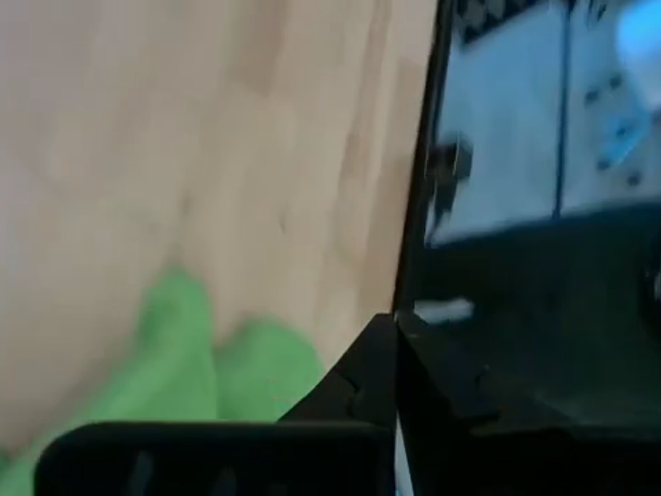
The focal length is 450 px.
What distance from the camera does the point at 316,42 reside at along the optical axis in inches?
18.81

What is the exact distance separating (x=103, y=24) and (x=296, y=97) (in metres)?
0.177

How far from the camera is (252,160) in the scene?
41.4 centimetres

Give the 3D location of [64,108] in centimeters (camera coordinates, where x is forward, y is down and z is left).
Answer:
(32.7, -10.1, 19.3)

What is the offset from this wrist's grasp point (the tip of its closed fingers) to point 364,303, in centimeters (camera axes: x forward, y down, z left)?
(36.6, 3.9, -2.3)

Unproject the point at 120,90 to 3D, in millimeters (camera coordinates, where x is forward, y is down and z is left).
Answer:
(352, -123, 164)

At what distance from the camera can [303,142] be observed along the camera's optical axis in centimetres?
45.1

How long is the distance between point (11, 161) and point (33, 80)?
62mm

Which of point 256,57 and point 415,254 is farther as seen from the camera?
point 415,254

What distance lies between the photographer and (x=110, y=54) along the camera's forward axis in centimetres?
35.1

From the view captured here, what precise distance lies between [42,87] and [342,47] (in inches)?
11.93

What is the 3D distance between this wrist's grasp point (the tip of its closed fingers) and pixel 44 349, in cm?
28.6

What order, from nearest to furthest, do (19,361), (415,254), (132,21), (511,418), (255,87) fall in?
(511,418)
(19,361)
(132,21)
(255,87)
(415,254)

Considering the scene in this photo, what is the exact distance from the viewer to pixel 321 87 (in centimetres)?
47.4

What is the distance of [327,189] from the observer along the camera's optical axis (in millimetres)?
463

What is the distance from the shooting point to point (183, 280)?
36.0 cm

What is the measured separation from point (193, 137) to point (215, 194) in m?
0.052

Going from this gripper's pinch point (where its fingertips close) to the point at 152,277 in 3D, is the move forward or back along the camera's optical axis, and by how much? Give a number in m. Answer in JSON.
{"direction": "forward", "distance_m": 0.240}

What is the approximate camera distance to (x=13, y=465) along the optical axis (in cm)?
27.8

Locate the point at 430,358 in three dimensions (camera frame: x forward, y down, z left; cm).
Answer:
(7.9, 2.0, -1.8)

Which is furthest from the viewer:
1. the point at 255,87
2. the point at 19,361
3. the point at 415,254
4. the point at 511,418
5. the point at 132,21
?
the point at 415,254

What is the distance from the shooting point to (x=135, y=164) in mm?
352

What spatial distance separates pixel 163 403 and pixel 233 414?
0.065 m

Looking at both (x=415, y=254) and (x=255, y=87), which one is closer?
(x=255, y=87)

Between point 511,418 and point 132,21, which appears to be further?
point 132,21

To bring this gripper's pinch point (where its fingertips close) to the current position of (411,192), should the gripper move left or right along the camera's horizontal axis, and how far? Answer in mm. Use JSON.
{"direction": "right", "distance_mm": 84}

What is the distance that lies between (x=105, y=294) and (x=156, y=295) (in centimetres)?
3.5
